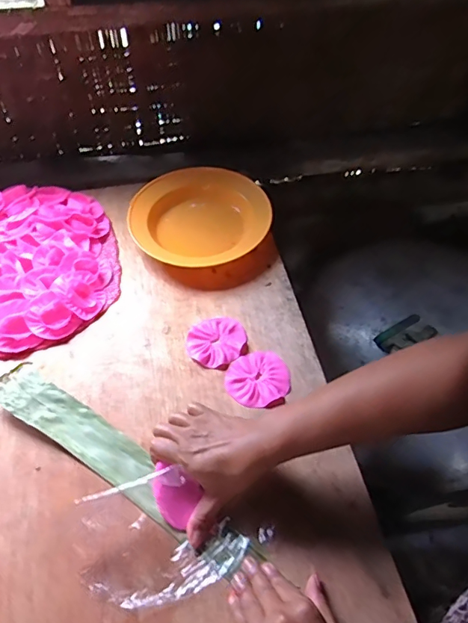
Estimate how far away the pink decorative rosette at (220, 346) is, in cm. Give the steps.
Opposite edges: (186, 343), (247, 343)
Actual span ~ 8.1 cm
Span in the image = 247 - 186 = 61 px
Focal length ~ 470 px
Distance = focal length * actual span / span in the image = 470 * 8.1 / 61 = 62.4 cm
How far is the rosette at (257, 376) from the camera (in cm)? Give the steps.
Opposite edges: (224, 380), (291, 380)
Actual span ~ 8.3 cm
Span in the image = 291 - 224 = 67 px
Distance = focal length * actual span / span in the image = 470 * 8.3 / 67 = 58.2 cm
